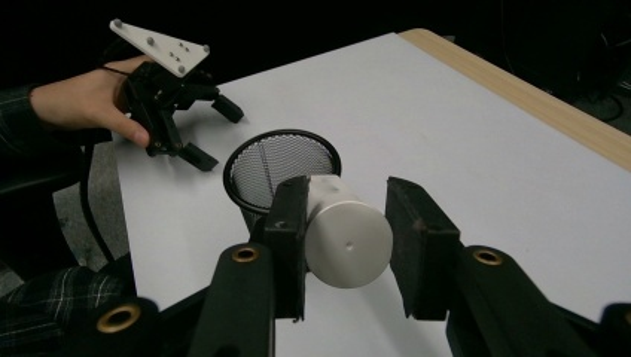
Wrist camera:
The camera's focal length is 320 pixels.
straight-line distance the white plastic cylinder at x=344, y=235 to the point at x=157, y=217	31.4 cm.
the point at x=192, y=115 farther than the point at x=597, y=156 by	9.3 cm.
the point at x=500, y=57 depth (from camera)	143.9 cm.
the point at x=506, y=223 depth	31.9 cm.
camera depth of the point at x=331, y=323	26.4 cm.
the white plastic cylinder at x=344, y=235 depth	8.9 cm.
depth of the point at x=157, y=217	34.6 cm.
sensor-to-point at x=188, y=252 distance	31.6 cm.
